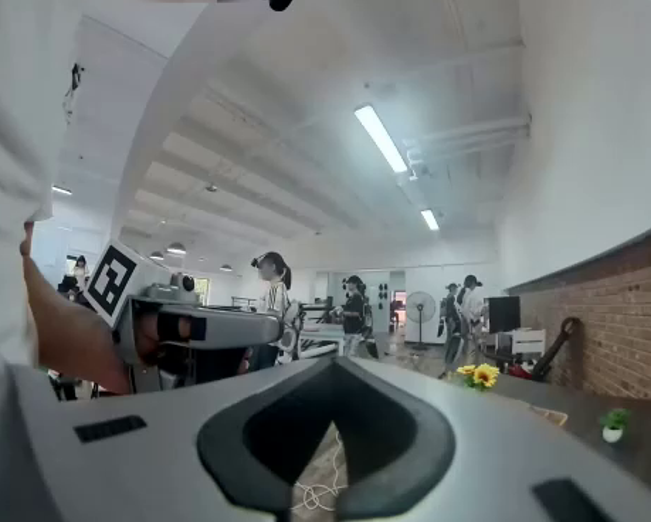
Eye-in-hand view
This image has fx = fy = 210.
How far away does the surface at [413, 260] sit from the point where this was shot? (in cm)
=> 544.1 cm
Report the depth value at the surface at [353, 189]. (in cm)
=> 439.1 cm
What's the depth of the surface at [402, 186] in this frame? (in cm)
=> 293.6 cm
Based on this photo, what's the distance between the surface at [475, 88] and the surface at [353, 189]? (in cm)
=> 306.0 cm
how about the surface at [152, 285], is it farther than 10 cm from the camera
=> Yep
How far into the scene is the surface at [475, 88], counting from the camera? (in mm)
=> 1456 mm
